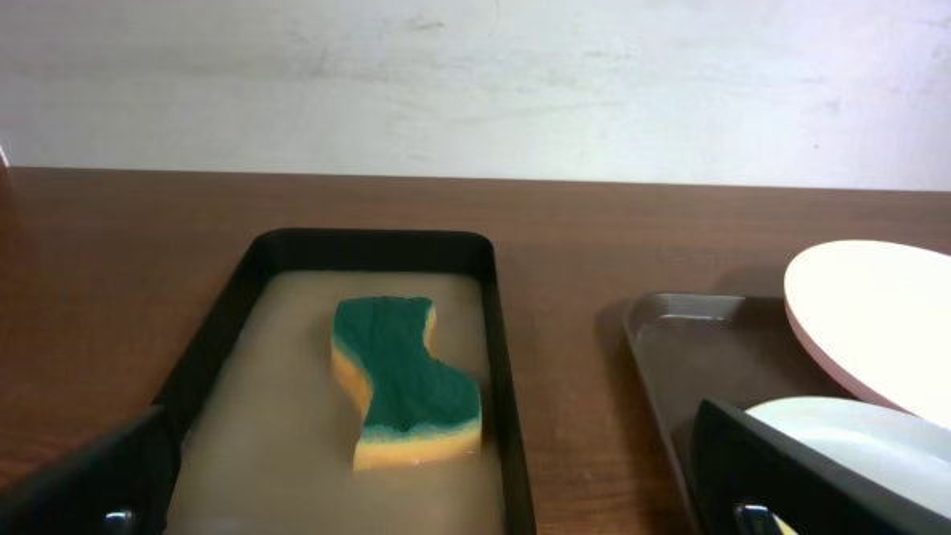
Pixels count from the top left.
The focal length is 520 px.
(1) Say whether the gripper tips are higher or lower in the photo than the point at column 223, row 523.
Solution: higher
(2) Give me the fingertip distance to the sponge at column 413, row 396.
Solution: 194 mm
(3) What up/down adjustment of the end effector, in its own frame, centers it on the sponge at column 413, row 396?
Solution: 125 mm down
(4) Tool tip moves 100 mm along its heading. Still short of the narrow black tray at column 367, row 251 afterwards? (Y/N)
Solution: Y
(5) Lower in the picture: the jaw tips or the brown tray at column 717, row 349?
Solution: the jaw tips
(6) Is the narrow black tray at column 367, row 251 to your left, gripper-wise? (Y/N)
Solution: Y
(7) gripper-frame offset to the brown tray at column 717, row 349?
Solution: 197 mm to the right, 153 mm down, 226 mm forward
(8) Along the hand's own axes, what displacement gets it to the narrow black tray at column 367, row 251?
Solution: 59 mm to the left, 121 mm down, 317 mm forward
